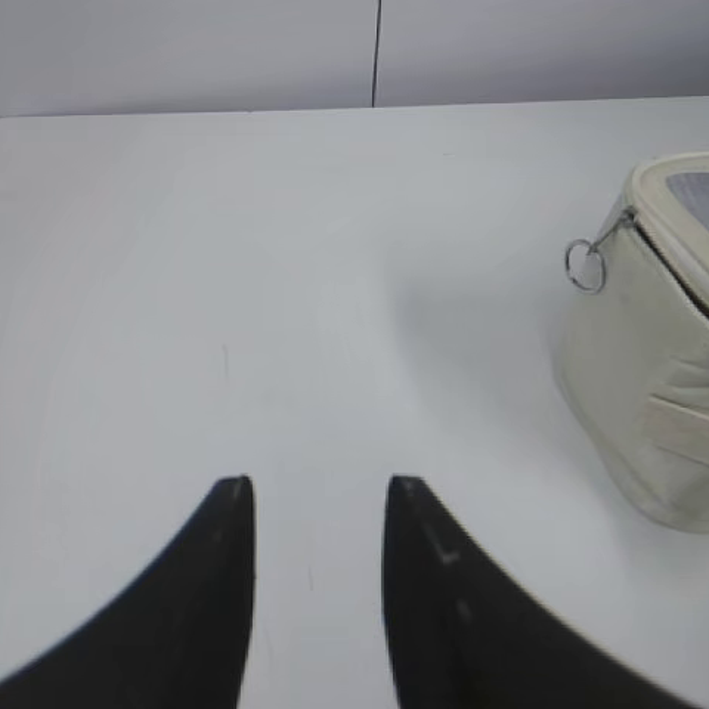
Test item: indicate whether the bag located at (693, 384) is located left or right of the gripper.
1) right
2) left
=> 1) right
What advance is still needed to bring the fingertips level with the bag?
1) 46mm
2) 95mm
3) 22mm
4) 199mm
=> 4) 199mm
